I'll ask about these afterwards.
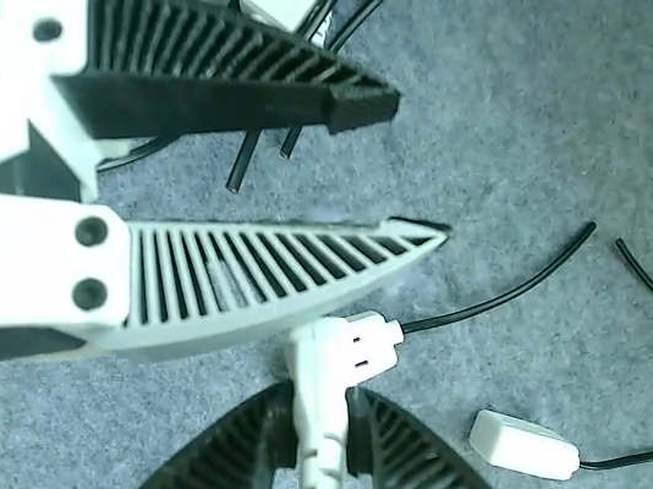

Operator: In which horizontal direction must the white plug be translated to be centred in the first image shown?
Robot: left
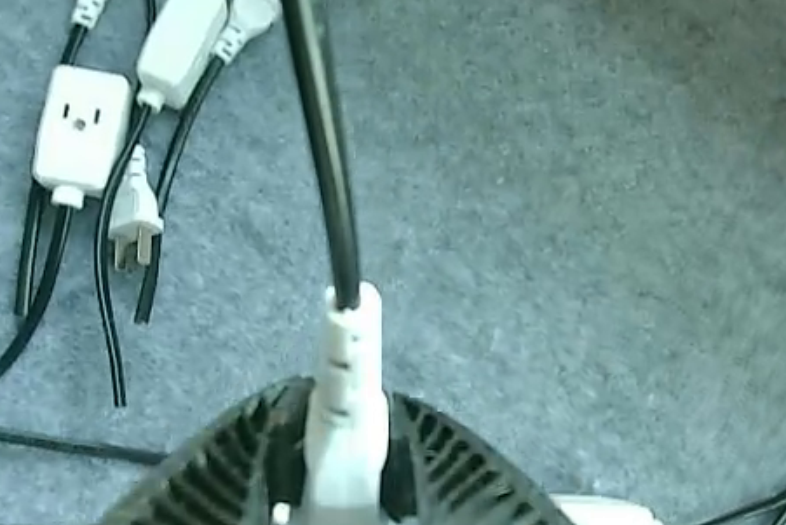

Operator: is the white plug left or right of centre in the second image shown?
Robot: left
